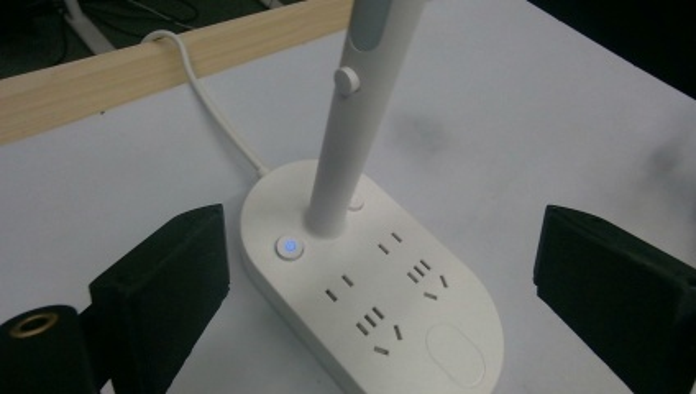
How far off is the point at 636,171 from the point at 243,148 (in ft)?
1.251

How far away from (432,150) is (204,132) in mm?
191

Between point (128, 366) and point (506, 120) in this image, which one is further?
point (506, 120)

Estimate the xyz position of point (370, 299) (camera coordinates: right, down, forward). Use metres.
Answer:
(0.012, 0.057, 0.197)

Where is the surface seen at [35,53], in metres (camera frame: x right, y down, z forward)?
(-1.024, -0.471, 1.158)

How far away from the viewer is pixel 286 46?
38.6 centimetres

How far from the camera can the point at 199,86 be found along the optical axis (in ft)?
0.968

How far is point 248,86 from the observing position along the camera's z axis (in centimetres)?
31.5

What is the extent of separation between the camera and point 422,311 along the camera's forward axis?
200 millimetres

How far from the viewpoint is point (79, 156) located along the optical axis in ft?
0.800

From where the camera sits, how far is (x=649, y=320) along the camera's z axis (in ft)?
0.215

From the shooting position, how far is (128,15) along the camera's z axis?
4.444 feet

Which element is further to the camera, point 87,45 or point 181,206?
point 87,45

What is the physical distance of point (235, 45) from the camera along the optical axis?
0.369m

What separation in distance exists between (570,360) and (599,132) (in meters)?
0.265

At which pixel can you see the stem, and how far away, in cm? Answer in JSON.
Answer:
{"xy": [350, 140], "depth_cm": 14.7}

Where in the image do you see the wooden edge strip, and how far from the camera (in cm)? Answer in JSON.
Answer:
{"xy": [97, 91], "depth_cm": 30.4}

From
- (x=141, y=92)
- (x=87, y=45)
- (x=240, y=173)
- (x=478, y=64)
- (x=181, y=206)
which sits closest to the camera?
(x=181, y=206)

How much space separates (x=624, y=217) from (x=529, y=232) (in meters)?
0.108
